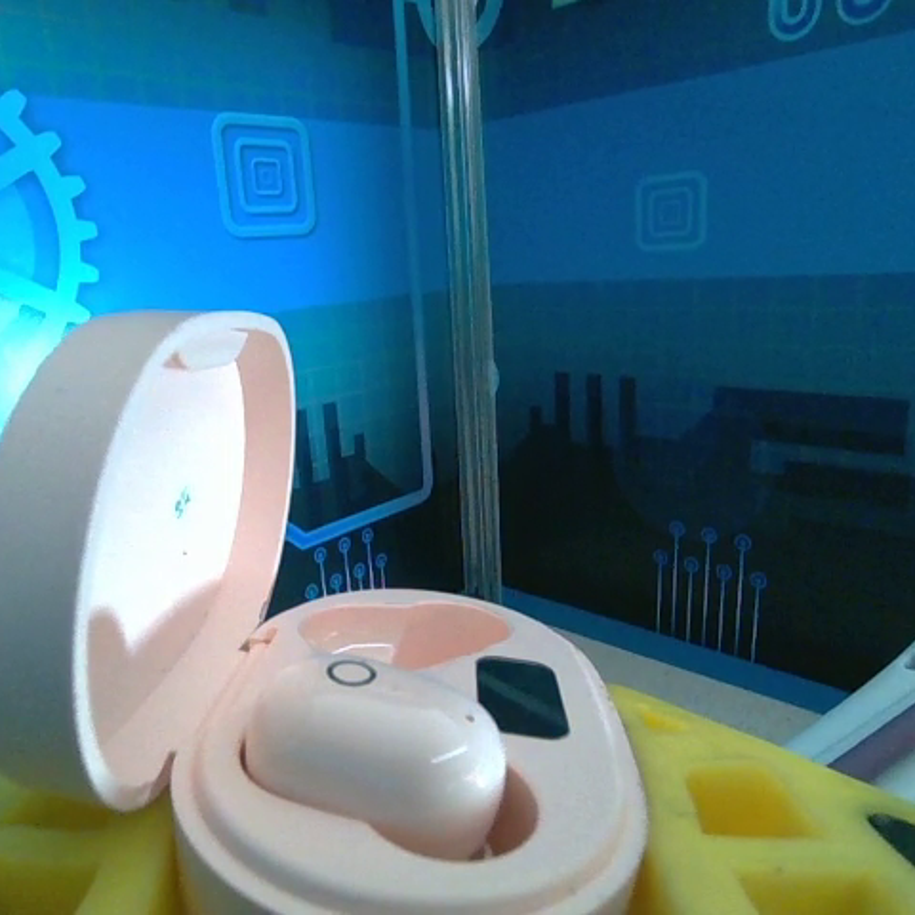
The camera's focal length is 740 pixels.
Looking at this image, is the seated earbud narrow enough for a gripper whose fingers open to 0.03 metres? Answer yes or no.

yes

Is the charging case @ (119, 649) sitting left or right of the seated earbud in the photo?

left

